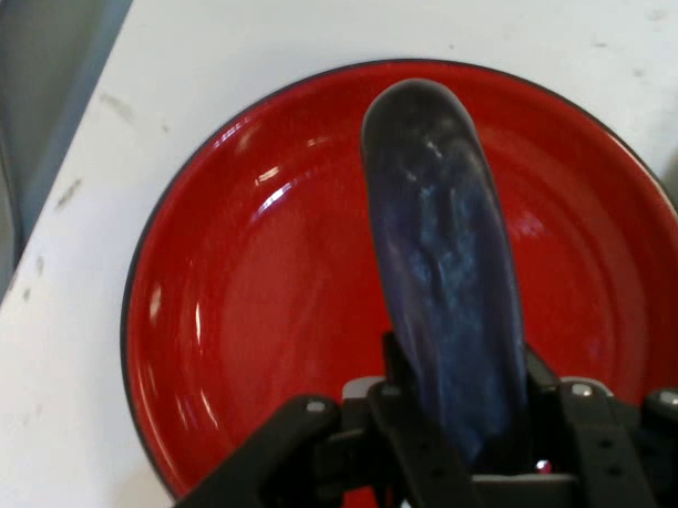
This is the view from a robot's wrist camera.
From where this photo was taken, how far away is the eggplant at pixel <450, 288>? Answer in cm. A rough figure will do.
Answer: Approximately 15 centimeters
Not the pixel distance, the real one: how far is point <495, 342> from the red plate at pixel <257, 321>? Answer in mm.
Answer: Approximately 183 millimeters
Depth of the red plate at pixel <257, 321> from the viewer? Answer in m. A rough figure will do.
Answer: Approximately 0.32 meters
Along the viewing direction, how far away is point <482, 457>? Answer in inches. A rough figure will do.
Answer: Approximately 6 inches
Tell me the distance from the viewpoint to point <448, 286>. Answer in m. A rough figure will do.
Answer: Approximately 0.15 meters
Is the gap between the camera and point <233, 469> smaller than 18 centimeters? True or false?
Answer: True
